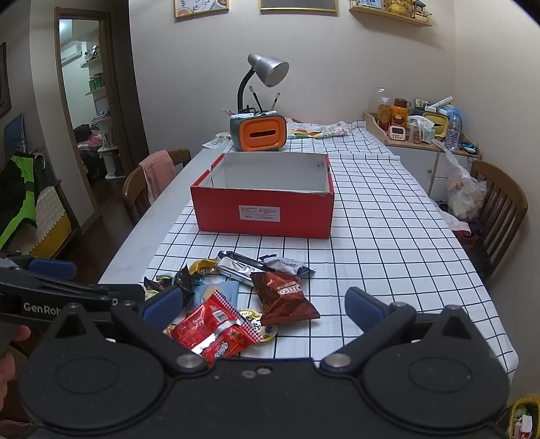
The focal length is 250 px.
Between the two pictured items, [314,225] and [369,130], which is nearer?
[314,225]

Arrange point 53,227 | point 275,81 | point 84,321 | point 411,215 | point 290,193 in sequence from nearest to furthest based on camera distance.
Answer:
1. point 84,321
2. point 290,193
3. point 411,215
4. point 275,81
5. point 53,227

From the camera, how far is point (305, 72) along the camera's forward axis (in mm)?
1095

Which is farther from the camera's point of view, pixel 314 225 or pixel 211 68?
pixel 211 68

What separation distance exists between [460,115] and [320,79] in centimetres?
82.9

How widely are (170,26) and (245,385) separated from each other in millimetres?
1530

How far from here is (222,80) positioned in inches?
44.93

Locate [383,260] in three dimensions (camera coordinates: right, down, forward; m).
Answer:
(0.225, 0.058, 0.441)

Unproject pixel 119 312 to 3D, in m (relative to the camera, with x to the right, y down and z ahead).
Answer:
(-0.052, 0.030, 0.076)

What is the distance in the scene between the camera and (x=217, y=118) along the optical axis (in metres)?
1.262

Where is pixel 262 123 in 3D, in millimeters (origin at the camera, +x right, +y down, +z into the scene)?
(-13, -390, 866)

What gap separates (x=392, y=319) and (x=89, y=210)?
8.495 feet

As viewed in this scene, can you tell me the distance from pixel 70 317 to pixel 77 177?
7.988ft

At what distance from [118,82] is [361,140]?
9.000ft

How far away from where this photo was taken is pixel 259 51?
41.04 inches

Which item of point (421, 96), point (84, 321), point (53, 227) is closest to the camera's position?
point (84, 321)

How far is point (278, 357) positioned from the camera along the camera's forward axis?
30.8 centimetres

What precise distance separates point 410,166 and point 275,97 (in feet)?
2.526

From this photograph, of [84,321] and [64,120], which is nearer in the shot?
[84,321]

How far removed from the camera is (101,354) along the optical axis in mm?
50

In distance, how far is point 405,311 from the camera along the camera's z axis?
7.8 centimetres

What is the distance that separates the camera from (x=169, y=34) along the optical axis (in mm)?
977

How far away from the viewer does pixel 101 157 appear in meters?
2.853
